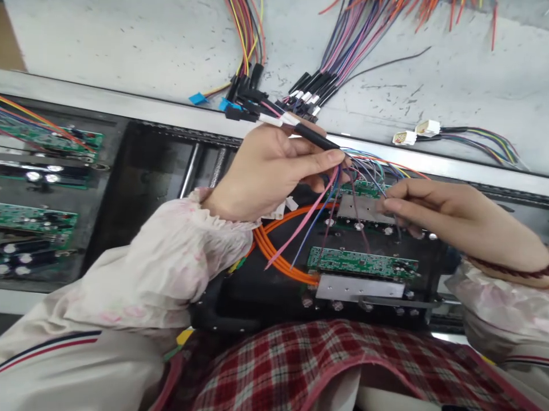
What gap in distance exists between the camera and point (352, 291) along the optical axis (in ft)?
0.69

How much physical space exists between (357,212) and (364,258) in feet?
0.32

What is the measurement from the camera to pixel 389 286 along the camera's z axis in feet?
0.67

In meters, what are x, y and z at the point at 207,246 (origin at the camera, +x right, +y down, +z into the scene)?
(-0.050, 0.043, 0.159)

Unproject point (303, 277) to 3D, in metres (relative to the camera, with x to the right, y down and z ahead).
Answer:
(0.038, 0.123, 0.229)

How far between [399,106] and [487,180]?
202 mm

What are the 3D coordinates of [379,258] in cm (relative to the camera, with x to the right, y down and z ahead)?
(15.1, 10.3, 23.2)

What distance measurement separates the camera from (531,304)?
111 mm

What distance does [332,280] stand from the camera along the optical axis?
0.703 ft

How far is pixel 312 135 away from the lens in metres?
0.14

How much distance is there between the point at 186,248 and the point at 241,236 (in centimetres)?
4.2

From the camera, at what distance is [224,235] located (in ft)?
0.52

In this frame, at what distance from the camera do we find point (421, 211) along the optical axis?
0.12 meters

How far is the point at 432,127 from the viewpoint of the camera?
0.699 feet

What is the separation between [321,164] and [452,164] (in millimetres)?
242

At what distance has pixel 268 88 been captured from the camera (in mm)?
267

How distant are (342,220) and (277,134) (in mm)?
168
